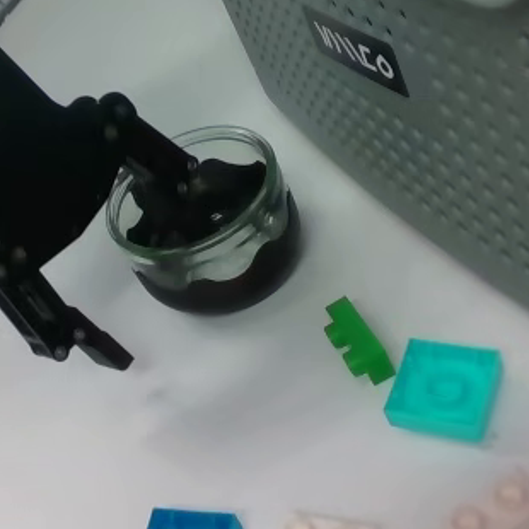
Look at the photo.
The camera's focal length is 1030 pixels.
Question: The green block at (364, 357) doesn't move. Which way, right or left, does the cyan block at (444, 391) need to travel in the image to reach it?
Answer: Left.

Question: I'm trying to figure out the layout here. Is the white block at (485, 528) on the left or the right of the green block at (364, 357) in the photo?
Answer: Right.

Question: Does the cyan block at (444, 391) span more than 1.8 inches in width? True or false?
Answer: False.

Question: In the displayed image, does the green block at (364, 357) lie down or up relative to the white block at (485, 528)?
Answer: Up.

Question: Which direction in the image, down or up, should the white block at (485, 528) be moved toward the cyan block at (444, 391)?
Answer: Up.

